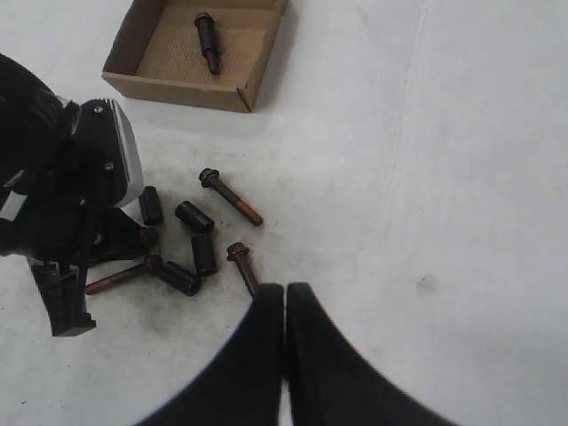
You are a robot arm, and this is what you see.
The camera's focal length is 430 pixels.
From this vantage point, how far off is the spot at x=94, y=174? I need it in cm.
26
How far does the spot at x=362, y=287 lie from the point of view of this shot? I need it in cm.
35
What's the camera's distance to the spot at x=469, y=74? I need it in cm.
40
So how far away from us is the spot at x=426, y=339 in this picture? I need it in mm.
325
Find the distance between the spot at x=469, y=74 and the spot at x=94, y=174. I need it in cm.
33
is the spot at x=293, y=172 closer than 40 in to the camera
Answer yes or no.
yes
